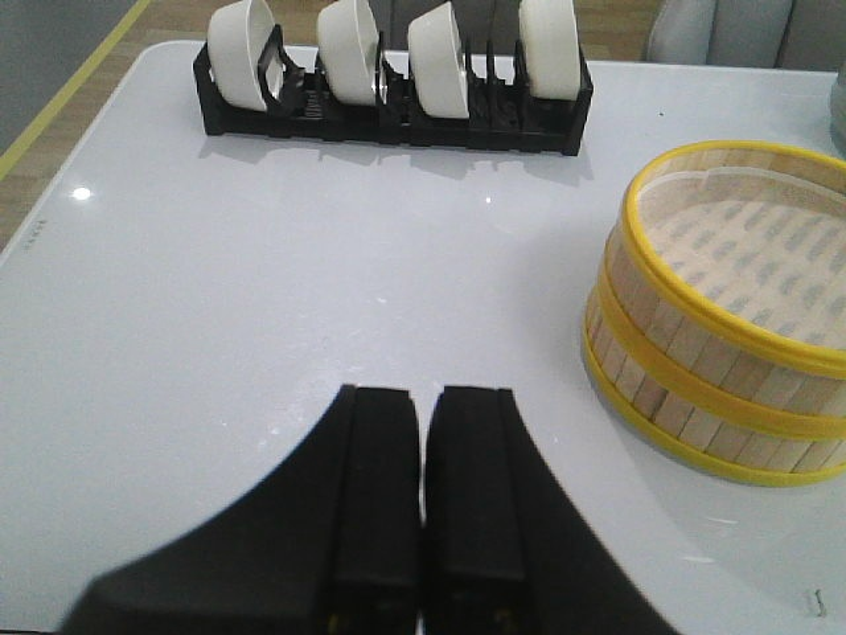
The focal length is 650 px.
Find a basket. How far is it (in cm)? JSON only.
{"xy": [715, 316], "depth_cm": 36.3}
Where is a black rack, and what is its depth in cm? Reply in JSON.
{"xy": [509, 119], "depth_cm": 70.6}
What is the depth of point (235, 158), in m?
0.669
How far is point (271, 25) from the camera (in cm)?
71.1
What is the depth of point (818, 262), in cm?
45.5
